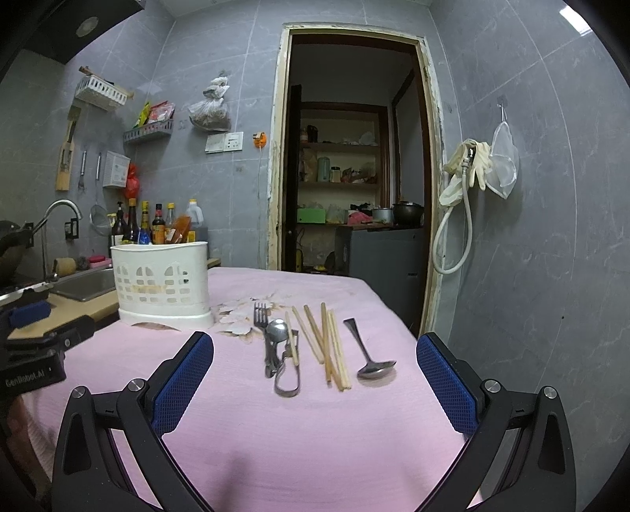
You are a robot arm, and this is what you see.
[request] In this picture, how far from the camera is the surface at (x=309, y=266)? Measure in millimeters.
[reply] Maybe 2223 millimeters.
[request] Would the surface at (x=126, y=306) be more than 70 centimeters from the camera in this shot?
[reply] no
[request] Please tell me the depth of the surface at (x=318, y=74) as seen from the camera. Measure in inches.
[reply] The surface at (x=318, y=74) sits about 70.4 inches away.
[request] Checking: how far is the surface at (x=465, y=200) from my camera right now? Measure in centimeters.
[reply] Somewhere near 75.9 centimeters.
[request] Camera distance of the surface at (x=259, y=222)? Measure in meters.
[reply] Looks like 0.961 meters.
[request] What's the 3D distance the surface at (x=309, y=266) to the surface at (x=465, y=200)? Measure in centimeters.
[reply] They're about 160.6 centimeters apart.
